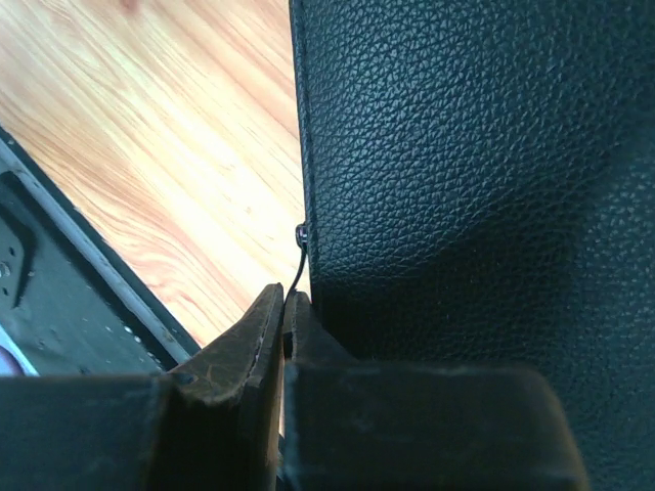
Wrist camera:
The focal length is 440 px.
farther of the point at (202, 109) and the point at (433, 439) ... the point at (202, 109)
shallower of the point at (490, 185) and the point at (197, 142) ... the point at (490, 185)
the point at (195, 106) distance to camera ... 0.17 m
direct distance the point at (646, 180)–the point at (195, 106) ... 0.15 m
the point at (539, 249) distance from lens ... 0.11 m
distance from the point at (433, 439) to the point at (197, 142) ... 0.17 m
